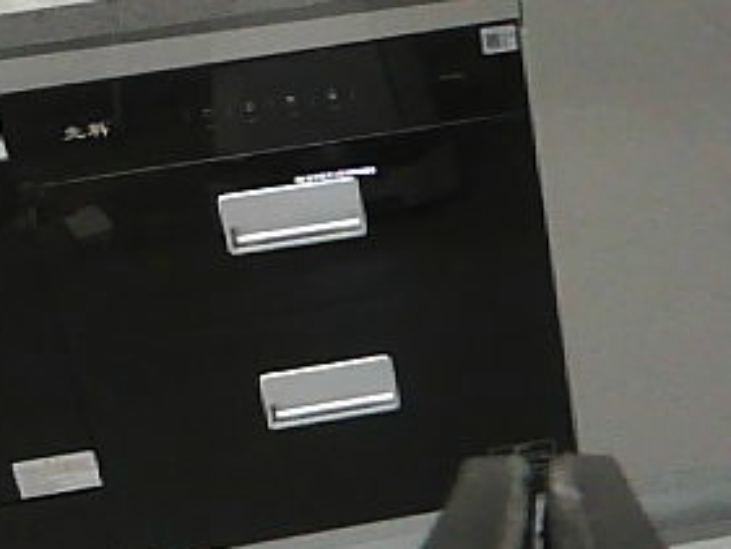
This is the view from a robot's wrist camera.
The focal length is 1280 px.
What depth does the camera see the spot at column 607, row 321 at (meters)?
1.59 m.
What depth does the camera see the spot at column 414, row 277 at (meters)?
1.57 m.
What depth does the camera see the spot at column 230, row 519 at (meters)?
1.72 m.
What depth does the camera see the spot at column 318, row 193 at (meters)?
1.54 m.
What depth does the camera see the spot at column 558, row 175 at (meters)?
1.51 m.
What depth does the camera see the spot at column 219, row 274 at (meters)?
1.58 m.
